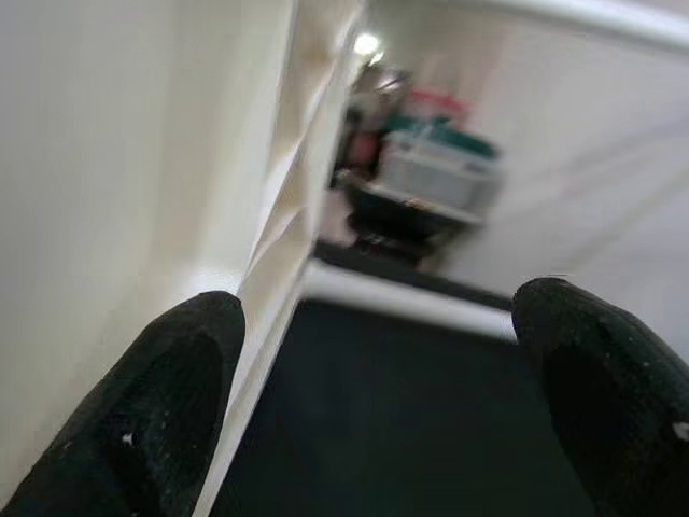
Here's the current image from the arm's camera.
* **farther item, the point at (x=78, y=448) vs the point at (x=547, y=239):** The point at (x=547, y=239).
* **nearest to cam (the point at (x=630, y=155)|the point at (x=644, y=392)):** The point at (x=644, y=392).
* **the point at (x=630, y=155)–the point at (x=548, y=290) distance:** 890 mm.
